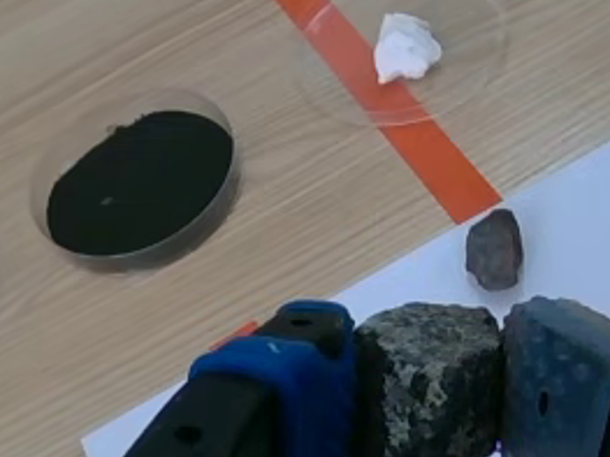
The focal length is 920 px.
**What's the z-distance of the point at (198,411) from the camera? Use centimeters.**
10.6 cm, roughly.

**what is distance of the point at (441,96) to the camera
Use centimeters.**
I'd estimate 38.2 cm.

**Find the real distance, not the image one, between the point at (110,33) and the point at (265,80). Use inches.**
About 3.7 in, straight-line.

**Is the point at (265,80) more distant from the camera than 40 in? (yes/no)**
no

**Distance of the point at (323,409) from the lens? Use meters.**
0.127 m.

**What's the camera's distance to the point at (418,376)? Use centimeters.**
About 13.6 cm from the camera.

